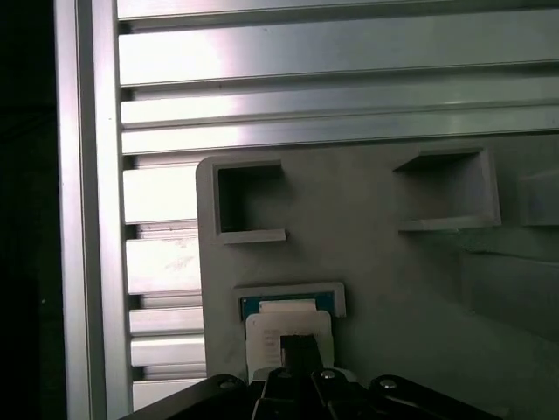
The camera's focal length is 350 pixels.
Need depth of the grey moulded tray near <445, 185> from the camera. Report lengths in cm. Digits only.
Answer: 18.4
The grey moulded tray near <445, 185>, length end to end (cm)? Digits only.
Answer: 5.0
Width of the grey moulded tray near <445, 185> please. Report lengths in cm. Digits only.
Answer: 3.6
